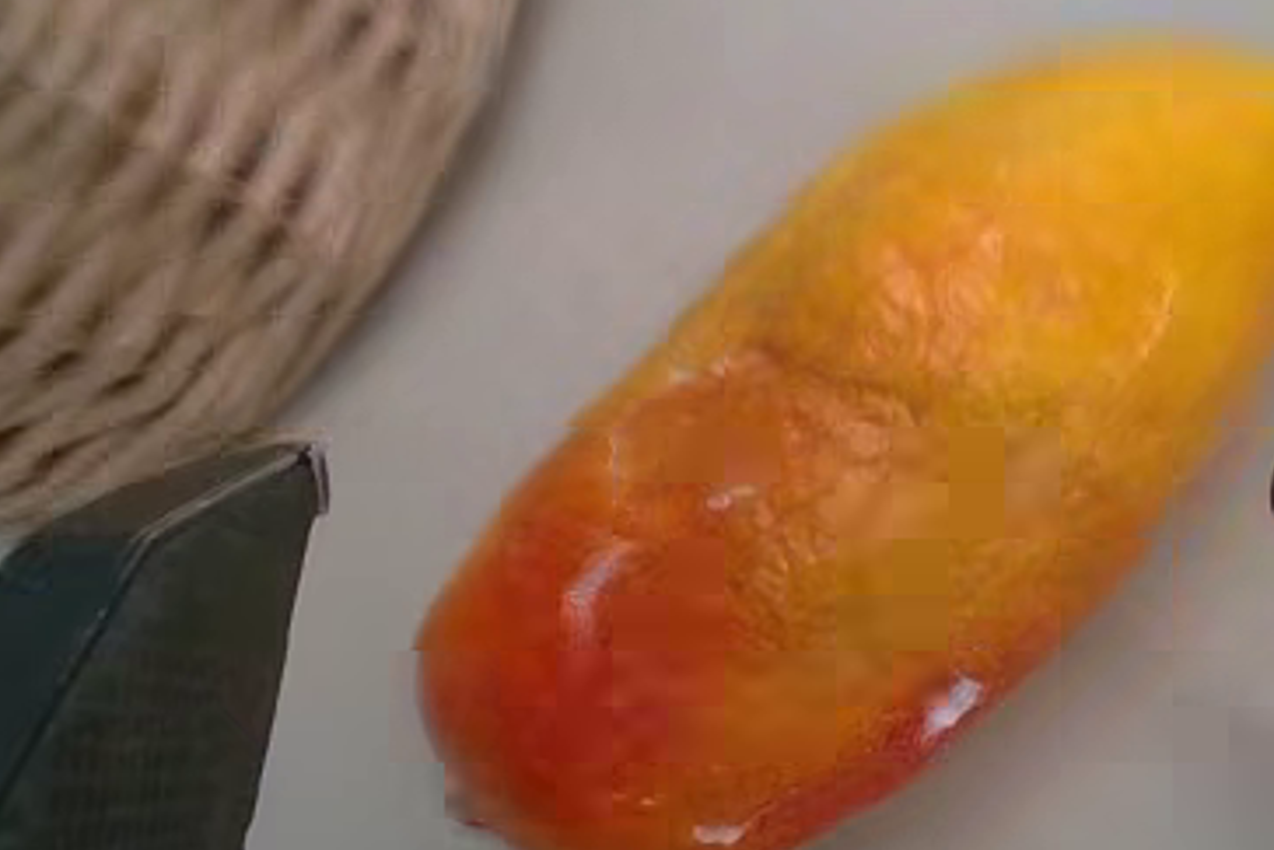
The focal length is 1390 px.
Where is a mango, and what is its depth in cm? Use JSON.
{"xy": [901, 459], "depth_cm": 12.8}
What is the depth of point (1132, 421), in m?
0.13
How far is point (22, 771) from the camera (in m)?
0.06
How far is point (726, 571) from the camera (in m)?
0.13
